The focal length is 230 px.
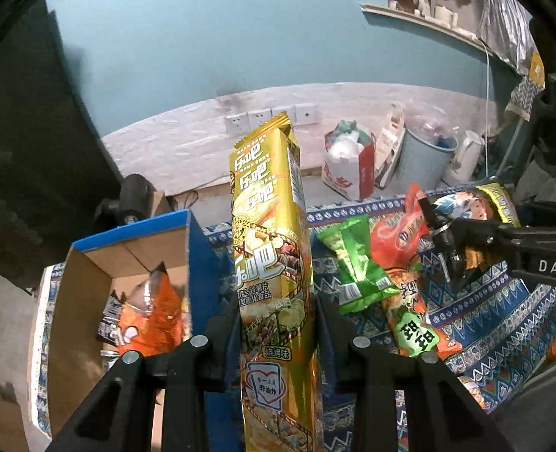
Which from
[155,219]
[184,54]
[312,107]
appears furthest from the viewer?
[312,107]

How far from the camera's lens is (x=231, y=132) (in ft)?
2.63

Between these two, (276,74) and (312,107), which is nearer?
(276,74)

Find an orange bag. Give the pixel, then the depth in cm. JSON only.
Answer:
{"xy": [155, 315], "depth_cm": 22.5}

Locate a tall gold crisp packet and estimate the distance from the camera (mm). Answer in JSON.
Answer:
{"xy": [270, 255], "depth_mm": 100}

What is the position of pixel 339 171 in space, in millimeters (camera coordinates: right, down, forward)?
(208, -186, 759)

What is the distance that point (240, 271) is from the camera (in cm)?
10.8

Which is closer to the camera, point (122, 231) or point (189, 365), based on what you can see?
point (189, 365)

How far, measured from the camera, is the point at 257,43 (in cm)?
56.6

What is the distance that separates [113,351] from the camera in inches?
9.77

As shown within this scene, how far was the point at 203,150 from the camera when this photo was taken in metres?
0.84

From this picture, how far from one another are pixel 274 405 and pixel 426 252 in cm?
35.1

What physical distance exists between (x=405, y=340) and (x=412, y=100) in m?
0.88

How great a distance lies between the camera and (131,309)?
0.708 ft

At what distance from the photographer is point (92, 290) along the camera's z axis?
27.7 cm

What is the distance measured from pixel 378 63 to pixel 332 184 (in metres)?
0.51

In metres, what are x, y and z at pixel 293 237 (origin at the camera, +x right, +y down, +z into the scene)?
(0.007, 0.005, 0.101)

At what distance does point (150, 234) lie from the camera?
0.27 metres

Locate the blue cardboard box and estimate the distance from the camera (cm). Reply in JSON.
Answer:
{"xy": [200, 255], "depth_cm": 25.9}

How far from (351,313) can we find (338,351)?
229 millimetres
